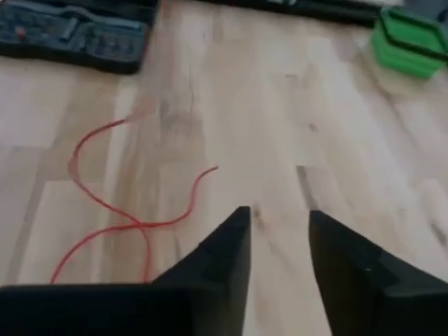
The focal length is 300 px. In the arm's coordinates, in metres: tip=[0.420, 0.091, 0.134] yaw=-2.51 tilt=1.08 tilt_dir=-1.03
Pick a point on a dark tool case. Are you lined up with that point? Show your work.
Dark tool case: pixel (66, 33)
Going straight down, the gripper lands at: (233, 321)
Error right in the image ≈ -0.201 m
Error up in the image ≈ 0.264 m
Image right, in the arm's axes = (cos(yaw), sin(yaw)) = (cos(-2.51), sin(-2.51)) = (-0.807, -0.590)
Image up, in the arm's axes = (-sin(yaw), cos(yaw)) = (0.590, -0.807)
Move = error right · image right + error up · image up = -0.201 · (-0.807, -0.590) + 0.264 · (0.590, -0.807) = (0.318, -0.094) m
Goal = tip + move = (0.420, 0.091) + (0.318, -0.094) = (0.738, -0.003) m
Distance to move = √(0.318² + (-0.094)²) = 0.332 m
Lined up (within 0.02 m)? 0.332 ≥ 0.02, so no
